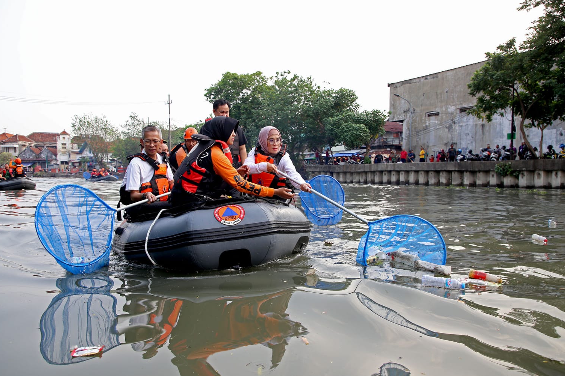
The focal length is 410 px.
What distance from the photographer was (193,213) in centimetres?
427

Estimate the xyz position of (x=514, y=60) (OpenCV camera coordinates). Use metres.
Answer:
(10.07, -5.55, 17.92)

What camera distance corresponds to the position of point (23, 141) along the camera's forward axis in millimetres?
77156

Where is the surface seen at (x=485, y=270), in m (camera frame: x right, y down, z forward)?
(2.18, 0.89, 4.41)

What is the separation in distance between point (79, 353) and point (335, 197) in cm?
608

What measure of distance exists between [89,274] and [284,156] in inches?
114

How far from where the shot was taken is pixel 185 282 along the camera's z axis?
4.01 meters

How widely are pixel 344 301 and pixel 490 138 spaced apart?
31.0 metres

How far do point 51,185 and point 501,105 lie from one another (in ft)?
93.3

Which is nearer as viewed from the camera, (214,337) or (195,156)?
(214,337)

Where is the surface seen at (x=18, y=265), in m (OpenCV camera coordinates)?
(-3.15, 0.93, 4.85)

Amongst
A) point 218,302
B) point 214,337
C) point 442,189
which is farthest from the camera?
point 442,189

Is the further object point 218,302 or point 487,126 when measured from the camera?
point 487,126

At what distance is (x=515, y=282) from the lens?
392 centimetres

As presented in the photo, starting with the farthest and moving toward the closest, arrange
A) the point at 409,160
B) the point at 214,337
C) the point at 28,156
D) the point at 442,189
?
1. the point at 28,156
2. the point at 409,160
3. the point at 442,189
4. the point at 214,337

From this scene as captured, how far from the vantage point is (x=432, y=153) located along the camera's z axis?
1353 inches

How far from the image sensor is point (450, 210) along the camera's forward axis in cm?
1000

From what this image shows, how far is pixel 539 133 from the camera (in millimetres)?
26954

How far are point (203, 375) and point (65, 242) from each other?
3.19m

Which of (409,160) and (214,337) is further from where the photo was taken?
(409,160)

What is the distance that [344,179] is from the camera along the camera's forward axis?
29.5 m

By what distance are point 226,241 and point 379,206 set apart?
7.68 m

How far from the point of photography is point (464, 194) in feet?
50.7
